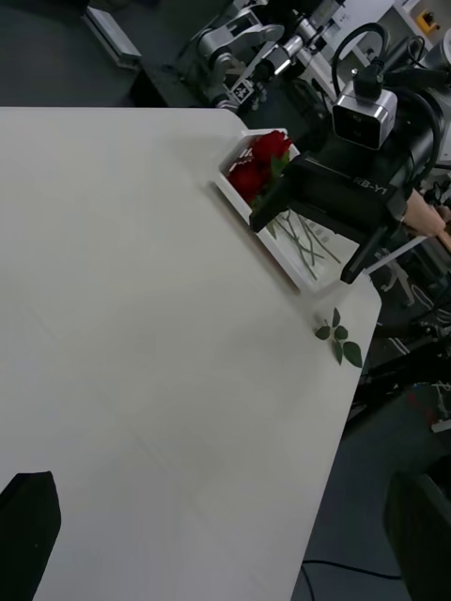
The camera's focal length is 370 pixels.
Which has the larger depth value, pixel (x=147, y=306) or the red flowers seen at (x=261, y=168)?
the red flowers seen at (x=261, y=168)
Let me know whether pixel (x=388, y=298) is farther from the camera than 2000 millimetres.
yes
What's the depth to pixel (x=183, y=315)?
540 millimetres
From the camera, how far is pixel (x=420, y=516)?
87 millimetres
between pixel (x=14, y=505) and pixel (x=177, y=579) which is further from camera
pixel (x=177, y=579)
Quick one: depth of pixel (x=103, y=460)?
368 millimetres
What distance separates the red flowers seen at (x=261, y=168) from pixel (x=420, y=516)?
780 millimetres
